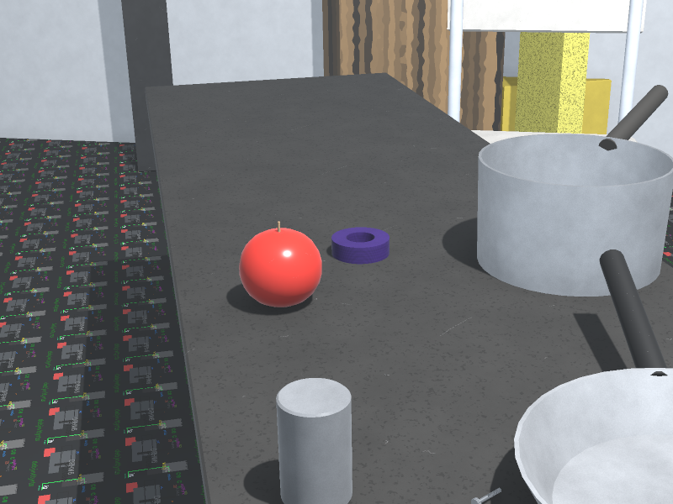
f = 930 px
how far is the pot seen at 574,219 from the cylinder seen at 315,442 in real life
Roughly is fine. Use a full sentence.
The actual distance between the cylinder seen at 315,442 and the pot seen at 574,219 is close to 0.42 meters.
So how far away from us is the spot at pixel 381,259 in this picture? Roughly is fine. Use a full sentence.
The distance between the lens and the spot at pixel 381,259 is 1.01 meters.
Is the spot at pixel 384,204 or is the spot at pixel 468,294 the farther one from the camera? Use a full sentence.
Comparing how far the spot at pixel 384,204 and the spot at pixel 468,294 are from the camera, the farther is the spot at pixel 384,204.
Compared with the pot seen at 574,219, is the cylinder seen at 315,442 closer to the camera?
yes
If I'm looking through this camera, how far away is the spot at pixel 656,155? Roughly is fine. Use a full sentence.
From the look of it, the spot at pixel 656,155 is 0.99 meters from the camera.
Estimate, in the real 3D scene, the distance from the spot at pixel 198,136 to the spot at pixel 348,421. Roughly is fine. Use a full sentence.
A string stretched from the spot at pixel 198,136 to the spot at pixel 348,421 would measure 1.01 meters.
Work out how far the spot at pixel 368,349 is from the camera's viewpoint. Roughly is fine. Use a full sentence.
In camera coordinates, the spot at pixel 368,349 has a depth of 0.82 meters.
